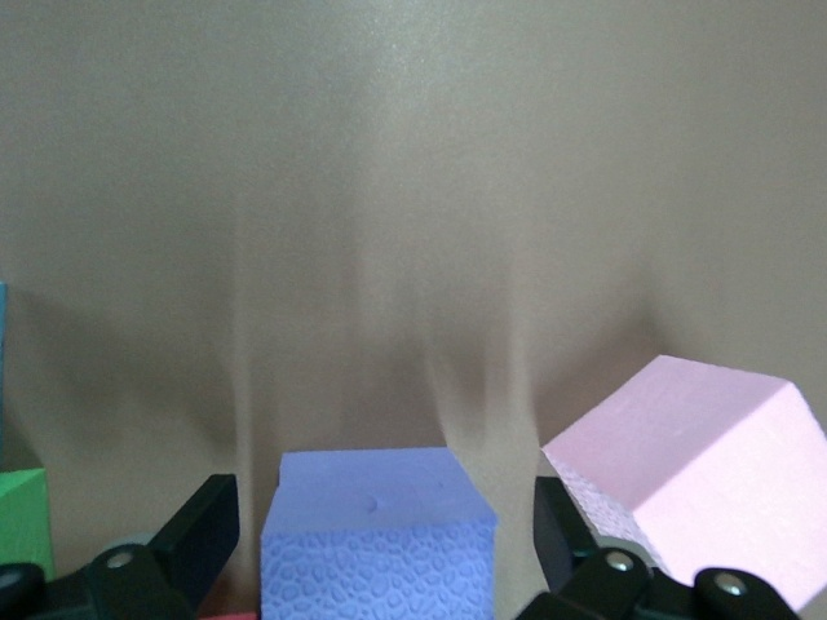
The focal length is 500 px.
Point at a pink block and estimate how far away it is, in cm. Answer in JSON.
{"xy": [699, 464], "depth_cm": 13.9}
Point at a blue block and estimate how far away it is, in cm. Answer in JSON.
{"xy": [377, 535], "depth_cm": 11.9}
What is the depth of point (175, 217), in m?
0.166
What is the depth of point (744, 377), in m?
0.157
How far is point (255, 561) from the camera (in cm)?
17.6
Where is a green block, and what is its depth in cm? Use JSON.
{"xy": [23, 496], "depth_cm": 15.2}
